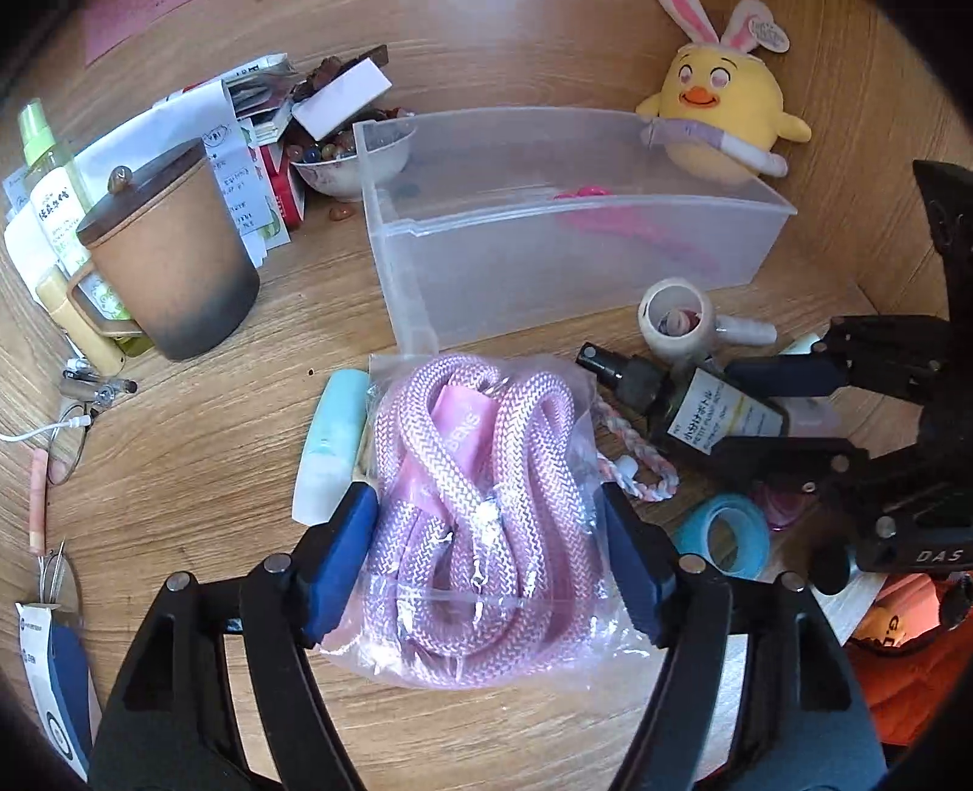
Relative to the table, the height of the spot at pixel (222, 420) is 0.0 inches.
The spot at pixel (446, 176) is 0.9 inches above the table.
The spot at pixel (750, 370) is 1.5 inches above the table.
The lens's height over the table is 5.5 inches.
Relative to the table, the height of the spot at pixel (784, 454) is 2.1 inches.
